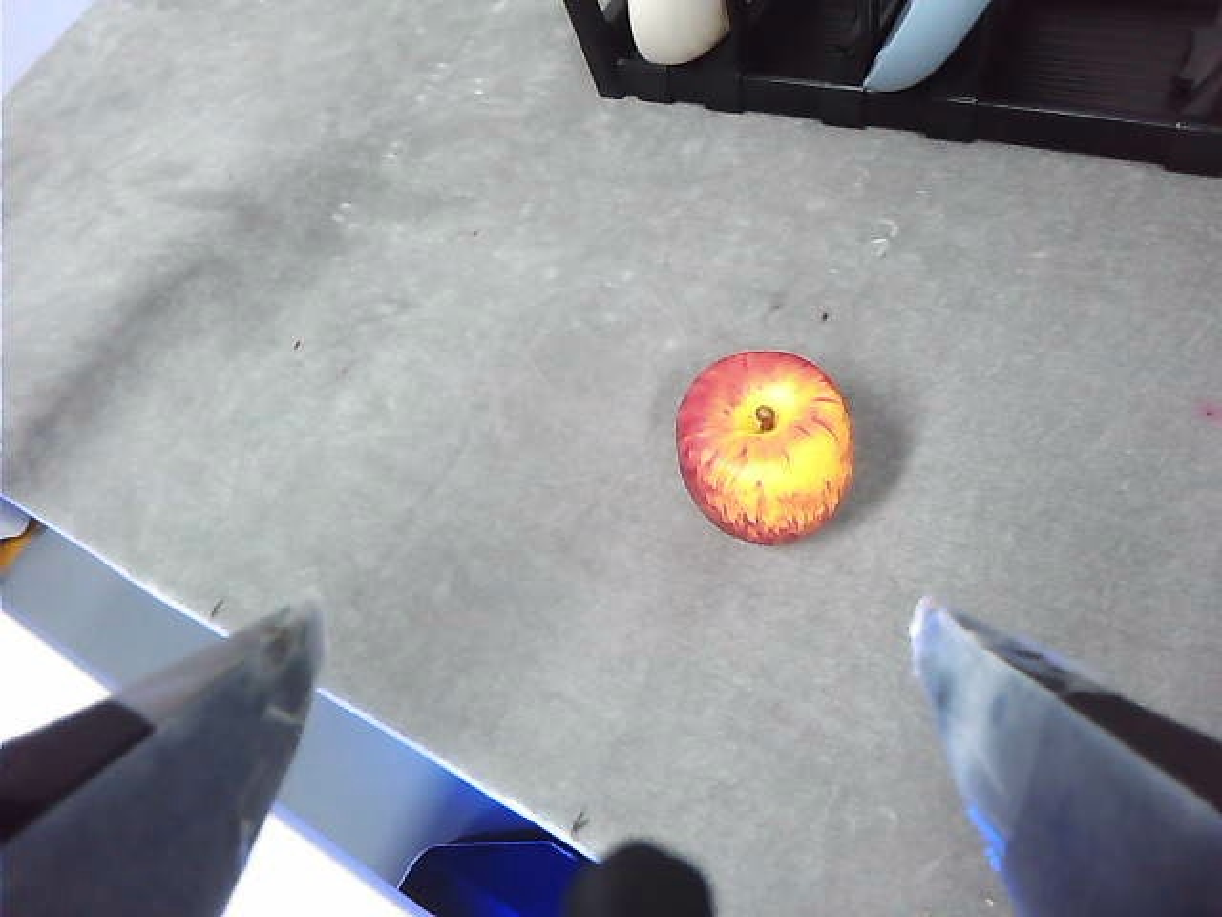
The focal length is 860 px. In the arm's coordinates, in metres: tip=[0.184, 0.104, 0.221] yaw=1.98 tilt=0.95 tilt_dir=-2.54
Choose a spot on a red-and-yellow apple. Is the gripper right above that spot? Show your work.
Red-and-yellow apple: pixel (766, 444)
Spot straight below the gripper: (768, 836)
Offset right in the image ~ 0.016 m
Offset up in the image ~ 0.123 m
Image right, in the arm's axes = (cos(yaw), sin(yaw)) = (cos(1.98), sin(1.98)) = (-0.398, 0.917)
Image up, in the arm's axes = (-sin(yaw), cos(yaw)) = (-0.917, -0.398)
Move = offset right * image right + offset up * image up = 0.016 * (-0.398, 0.917) + 0.123 * (-0.917, -0.398) = (-0.119, -0.034) m
New position = tip + move = (0.184, 0.104) + (-0.119, -0.034) = (0.065, 0.070) m
Distance to move = sqrt((-0.119)**2 + (-0.034)**2) = 0.124 m
Lined up (within 0.02 m)? 0.124 >= 0.02, so no
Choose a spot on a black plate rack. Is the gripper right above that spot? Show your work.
Black plate rack: pixel (995, 86)
Spot straight below the gripper: (768, 836)
Offset right in the image ~ 0.141 m
Offset up in the image ~ 0.336 m
Image right, in the arm's axes = (cos(yaw), sin(yaw)) = (cos(1.98), sin(1.98)) = (-0.398, 0.917)
Image up, in the arm's axes = (-sin(yaw), cos(yaw)) = (-0.917, -0.398)
Move = offset right * image right + offset up * image up = 0.141 * (-0.398, 0.917) + 0.336 * (-0.917, -0.398) = (-0.364, -0.004) m
New position = tip + move = (0.184, 0.104) + (-0.364, -0.004) = (-0.180, 0.100) m
Distance to move = sqrt((-0.364)**2 + (-0.004)**2) = 0.364 m
Lined up (within 0.02 m)? 0.364 >= 0.02, so no
